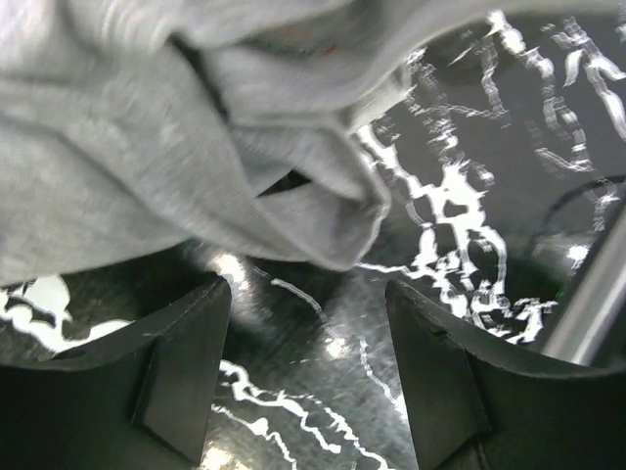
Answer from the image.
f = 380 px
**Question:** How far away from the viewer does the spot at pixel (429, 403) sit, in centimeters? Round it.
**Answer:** approximately 10 cm

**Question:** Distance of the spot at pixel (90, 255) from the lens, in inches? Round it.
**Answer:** approximately 5 in

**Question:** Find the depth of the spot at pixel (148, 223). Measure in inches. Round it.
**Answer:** approximately 5 in

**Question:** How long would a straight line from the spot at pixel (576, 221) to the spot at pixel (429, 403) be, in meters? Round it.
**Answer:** approximately 0.19 m

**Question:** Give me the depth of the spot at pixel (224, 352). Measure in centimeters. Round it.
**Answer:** approximately 16 cm

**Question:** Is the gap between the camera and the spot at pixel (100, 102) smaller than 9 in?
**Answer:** yes

